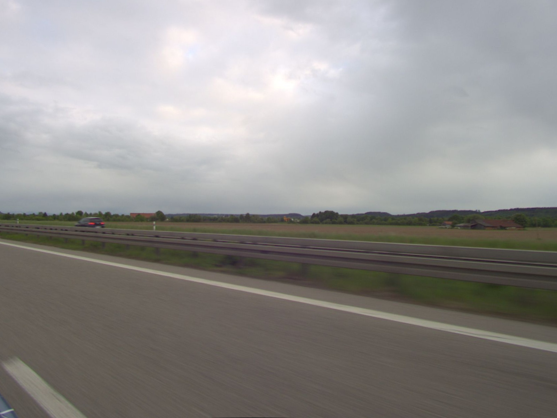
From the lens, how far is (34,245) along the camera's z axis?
17.0 m

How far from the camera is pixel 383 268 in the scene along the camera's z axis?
6.54 metres

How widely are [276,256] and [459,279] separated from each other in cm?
371

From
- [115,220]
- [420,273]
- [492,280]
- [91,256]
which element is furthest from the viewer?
[115,220]

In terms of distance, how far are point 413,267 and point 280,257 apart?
9.31ft

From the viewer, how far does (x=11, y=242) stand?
18920mm

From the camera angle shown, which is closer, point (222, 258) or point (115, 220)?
point (222, 258)

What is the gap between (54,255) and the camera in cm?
1260

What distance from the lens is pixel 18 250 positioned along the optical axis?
1424 cm

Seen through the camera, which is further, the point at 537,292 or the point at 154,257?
the point at 154,257

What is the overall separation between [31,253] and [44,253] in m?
0.80

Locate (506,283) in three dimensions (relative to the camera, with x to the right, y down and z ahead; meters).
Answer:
(3.40, 1.07, 5.47)

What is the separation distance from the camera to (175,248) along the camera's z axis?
34.1ft

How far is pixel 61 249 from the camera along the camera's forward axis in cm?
1447

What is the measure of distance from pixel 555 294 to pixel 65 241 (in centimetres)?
1835

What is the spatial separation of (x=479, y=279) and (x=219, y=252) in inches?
231

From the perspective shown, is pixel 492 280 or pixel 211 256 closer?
pixel 492 280

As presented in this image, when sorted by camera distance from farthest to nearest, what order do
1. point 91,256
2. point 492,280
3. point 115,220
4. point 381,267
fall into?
point 115,220 > point 91,256 > point 381,267 > point 492,280

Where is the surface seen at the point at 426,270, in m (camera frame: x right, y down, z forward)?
(2.51, 1.02, 6.13)

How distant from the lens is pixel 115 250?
42.9 ft

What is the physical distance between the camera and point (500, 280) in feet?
17.9

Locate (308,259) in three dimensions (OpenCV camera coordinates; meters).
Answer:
(0.63, 1.05, 7.55)

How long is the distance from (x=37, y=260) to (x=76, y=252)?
250cm
